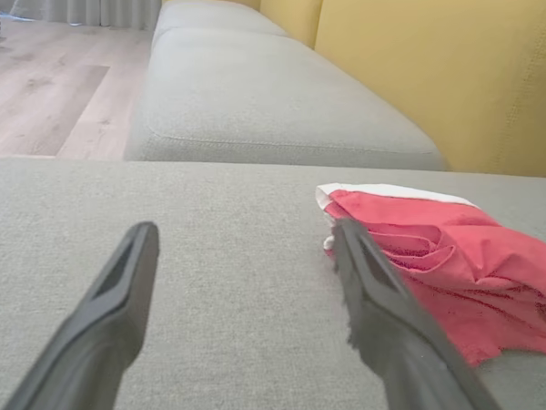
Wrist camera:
Between pixel 328,363 and the yellow backrest at 497,48, which is nearer the lens?
=> Pixel 328,363, it seems.
Find the depth of pixel 74,63.
=> That's 2.237 m.
Estimate how far from the lens pixel 21,292 is.
=> 0.298 m.
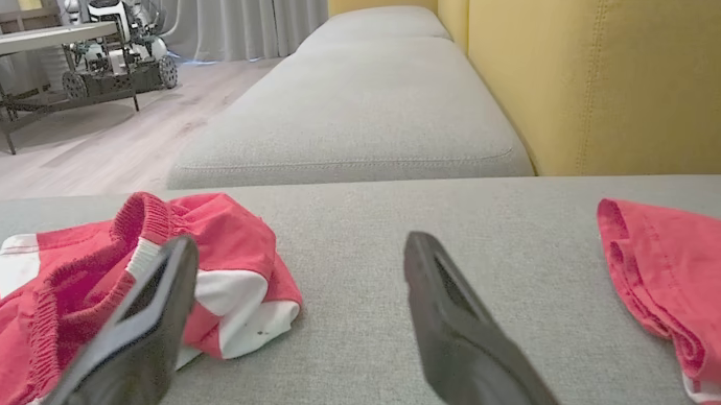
Between the garment at 71,289 and pixel 327,338, which is nearer the lens?
=> The garment at 71,289, it seems.
Find the depth of pixel 369,325.
=> That's 0.335 m.
Estimate how far from the lens pixel 346,329 is.
=> 0.332 m.
